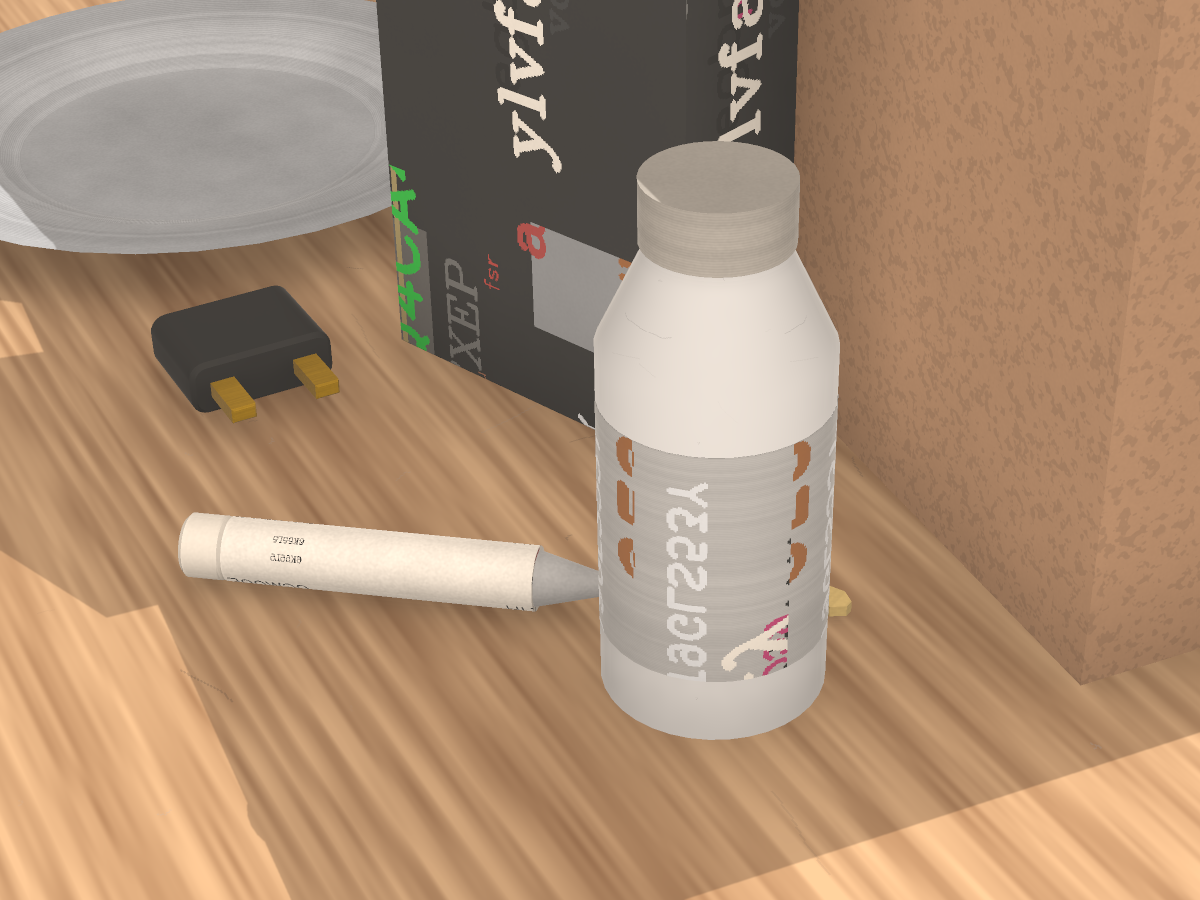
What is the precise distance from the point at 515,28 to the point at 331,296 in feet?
0.417

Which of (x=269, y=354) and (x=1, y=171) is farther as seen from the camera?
(x=1, y=171)

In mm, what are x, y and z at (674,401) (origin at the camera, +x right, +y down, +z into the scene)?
(14, -9, 420)

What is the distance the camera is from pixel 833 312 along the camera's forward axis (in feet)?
1.779

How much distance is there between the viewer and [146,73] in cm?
73.6

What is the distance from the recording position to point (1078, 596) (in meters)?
0.467

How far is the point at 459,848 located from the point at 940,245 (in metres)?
0.163

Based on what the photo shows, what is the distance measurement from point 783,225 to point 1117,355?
71mm

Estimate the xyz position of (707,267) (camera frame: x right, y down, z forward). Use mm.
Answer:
(19, -33, 413)

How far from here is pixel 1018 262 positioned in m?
0.458

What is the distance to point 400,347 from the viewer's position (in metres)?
0.596

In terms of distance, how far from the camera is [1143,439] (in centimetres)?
44.5

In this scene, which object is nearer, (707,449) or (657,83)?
(707,449)

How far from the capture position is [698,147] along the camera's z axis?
43.0 centimetres

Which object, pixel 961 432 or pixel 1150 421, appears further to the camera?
pixel 961 432

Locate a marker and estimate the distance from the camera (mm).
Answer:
(380, 563), 495 mm

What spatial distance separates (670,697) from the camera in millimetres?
458

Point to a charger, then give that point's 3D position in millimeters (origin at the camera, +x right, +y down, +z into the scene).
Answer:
(244, 351), at (-88, -24, 567)

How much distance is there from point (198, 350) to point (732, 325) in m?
0.196
